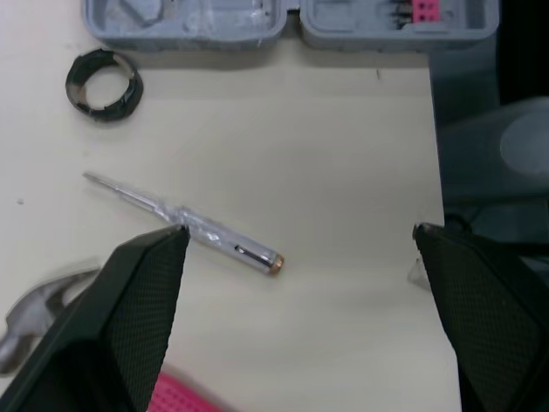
<question>What's the z-distance of the small black tape roll at pixel (103, 83) from the camera?
(A) 885 mm (B) 104 mm (C) 434 mm (D) 212 mm</question>
<answer>(D) 212 mm</answer>
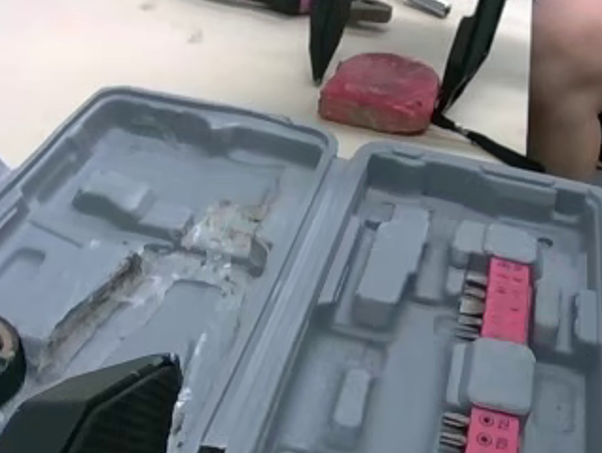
<question>What's the z-distance of the case at pixel (337, 218) from the camera?
(A) 152 mm (B) 301 mm</question>
<answer>(B) 301 mm</answer>
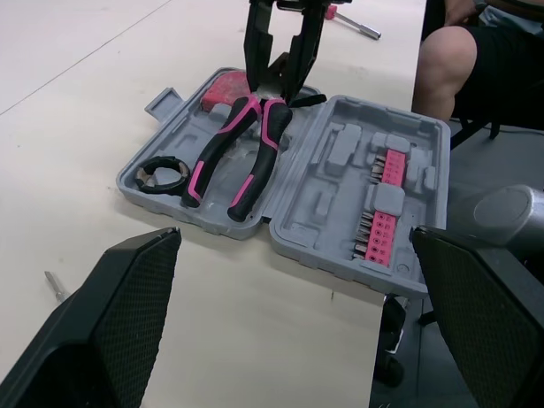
<question>What's the z-distance of the pink-and-black-handled pliers at pixel (257, 164) from the camera?
(A) 541 mm (B) 248 mm</question>
<answer>(B) 248 mm</answer>
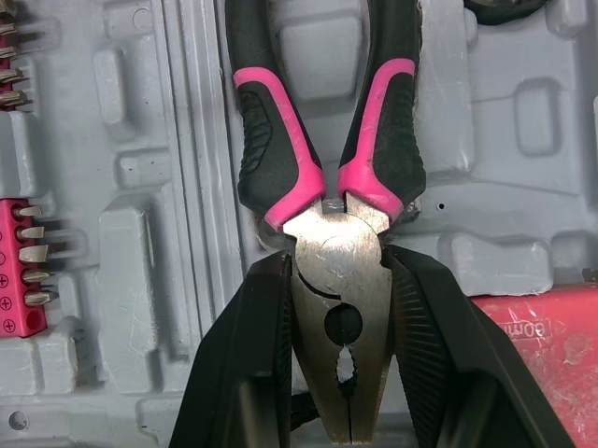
<question>What's the z-distance of the tape measure at pixel (533, 337) from the camera?
(A) 165 mm (B) 105 mm (C) 406 mm (D) 258 mm</question>
<answer>(B) 105 mm</answer>
